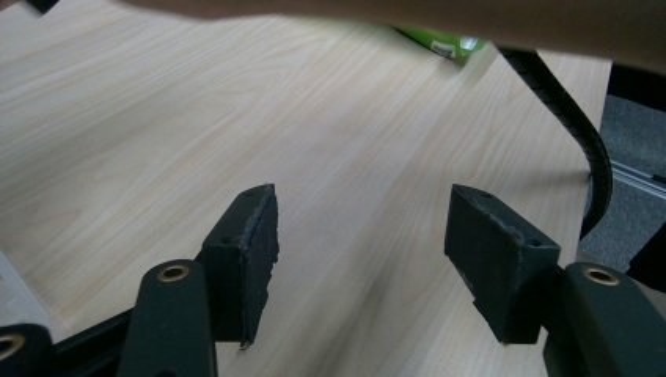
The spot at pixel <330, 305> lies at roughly 6.3 inches from the camera.
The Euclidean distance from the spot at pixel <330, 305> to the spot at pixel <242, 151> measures 4.5 inches.
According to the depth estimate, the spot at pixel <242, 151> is 8.6 inches from the camera.
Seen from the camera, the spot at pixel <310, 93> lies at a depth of 10.3 inches.
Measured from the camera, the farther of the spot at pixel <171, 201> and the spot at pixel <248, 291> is the spot at pixel <171, 201>.
